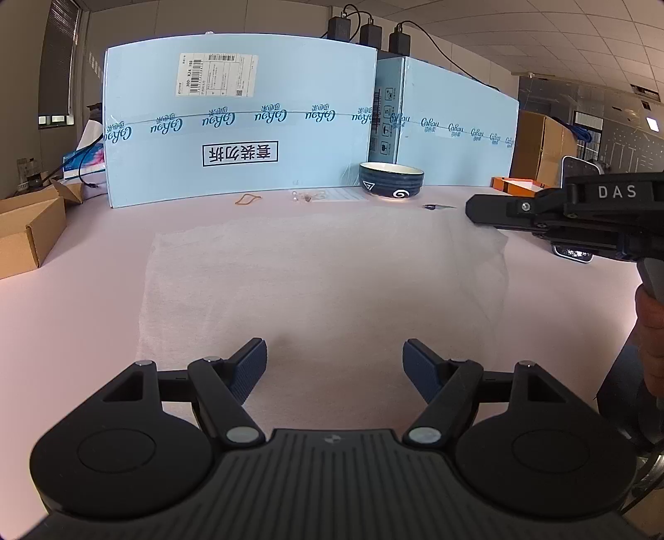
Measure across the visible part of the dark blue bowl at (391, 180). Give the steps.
Real size ≈ 10.9 cm
Opposite edges: (358, 176), (422, 184)
Size in pixels = √((422 - 358)² + (184 - 176)²) = 64 px
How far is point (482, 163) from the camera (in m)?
0.732
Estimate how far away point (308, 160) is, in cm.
53.0
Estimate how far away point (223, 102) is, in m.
0.427
